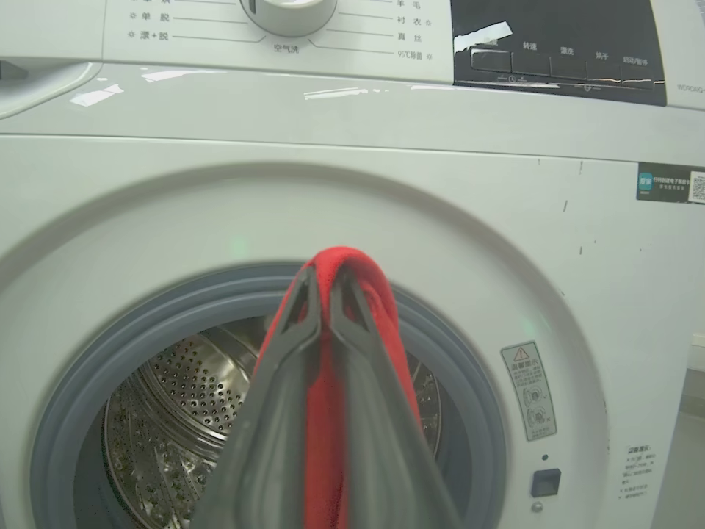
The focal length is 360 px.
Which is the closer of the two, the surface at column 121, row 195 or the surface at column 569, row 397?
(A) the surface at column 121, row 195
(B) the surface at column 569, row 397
A

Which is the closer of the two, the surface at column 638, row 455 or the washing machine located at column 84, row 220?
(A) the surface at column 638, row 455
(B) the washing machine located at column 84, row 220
B

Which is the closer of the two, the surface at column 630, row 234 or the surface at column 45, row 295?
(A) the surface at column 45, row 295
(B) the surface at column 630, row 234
A

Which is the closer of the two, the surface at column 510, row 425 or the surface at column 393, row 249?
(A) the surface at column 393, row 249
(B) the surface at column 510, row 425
A

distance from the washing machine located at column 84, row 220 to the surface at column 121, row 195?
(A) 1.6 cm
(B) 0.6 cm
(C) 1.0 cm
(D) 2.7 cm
D

